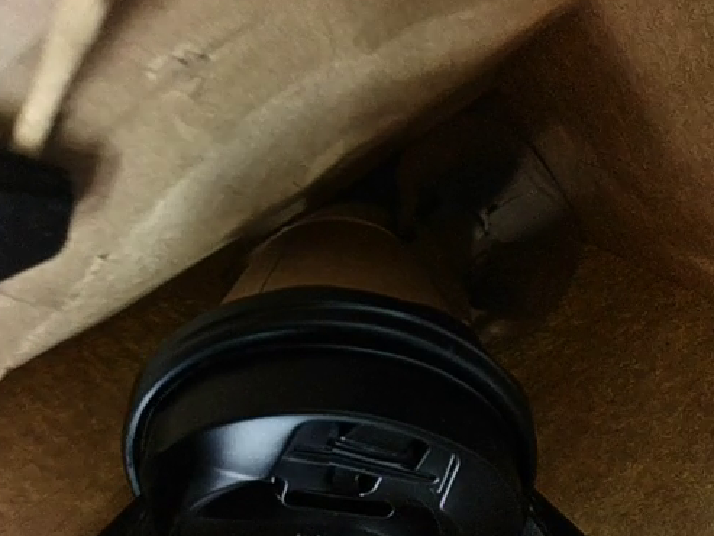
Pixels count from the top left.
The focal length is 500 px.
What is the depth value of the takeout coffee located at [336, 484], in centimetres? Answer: around 7.8 centimetres
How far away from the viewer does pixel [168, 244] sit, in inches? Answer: around 3.6 inches
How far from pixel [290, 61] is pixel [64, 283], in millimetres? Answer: around 56 millimetres
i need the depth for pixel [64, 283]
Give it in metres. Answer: around 0.079 metres
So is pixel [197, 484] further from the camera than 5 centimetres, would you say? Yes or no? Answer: yes
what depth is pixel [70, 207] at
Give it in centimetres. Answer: around 5.9 centimetres
